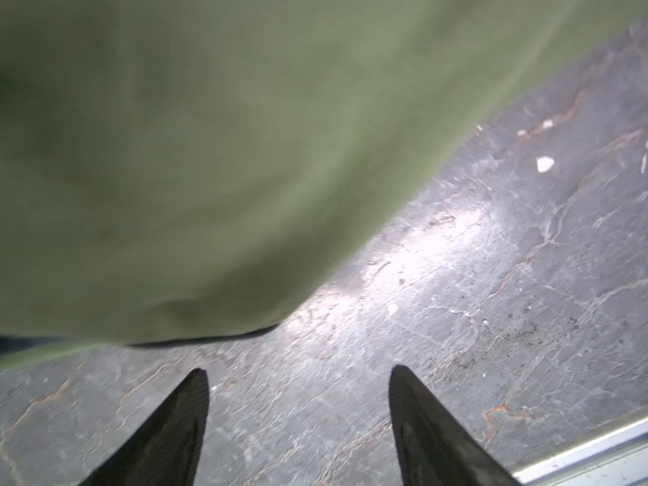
Q1. Now find how far the spot at pixel (562,150) is from the spot at pixel (455,329).
A. 9.4cm B. 13.4cm
A1. A

Q2. Let me know the depth of the spot at pixel (396,438).
A. 6.1cm B. 4.1cm C. 9.3cm
A2. C

Q3. distance from camera to the spot at pixel (455,329)?
A. 15.5cm B. 29.1cm
A3. A

Q4. Less than 30cm from the camera: is that where the spot at pixel (435,80) is?
A. No B. Yes
A4. B

Q5. distance camera the spot at pixel (328,197)
A. 4.2cm B. 2.4cm C. 12.7cm D. 7.3cm
A5. C

Q6. How far off is the spot at pixel (330,372) from whoever took this picture?
A. 29.9cm B. 15.8cm
A6. B

